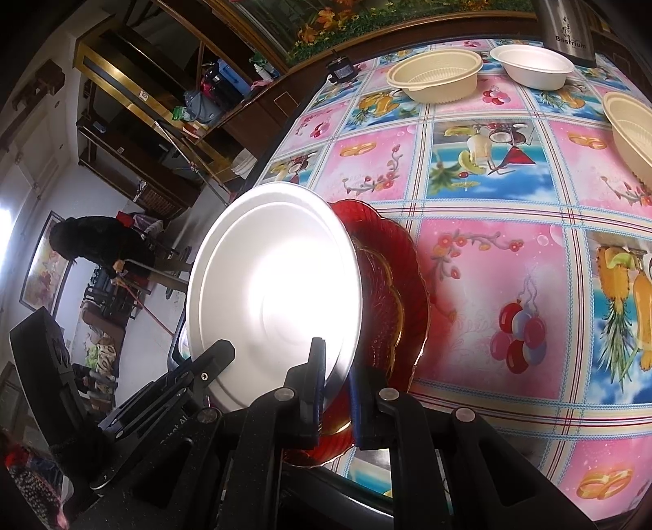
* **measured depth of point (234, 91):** 124.1 centimeters
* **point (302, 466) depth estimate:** 11.3 centimeters
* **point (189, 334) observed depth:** 17.0 centimeters
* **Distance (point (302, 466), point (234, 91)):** 189.9 centimeters
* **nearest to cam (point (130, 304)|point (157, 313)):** Point (157, 313)
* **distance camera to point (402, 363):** 12.2 centimeters
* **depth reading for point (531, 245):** 13.9 centimeters
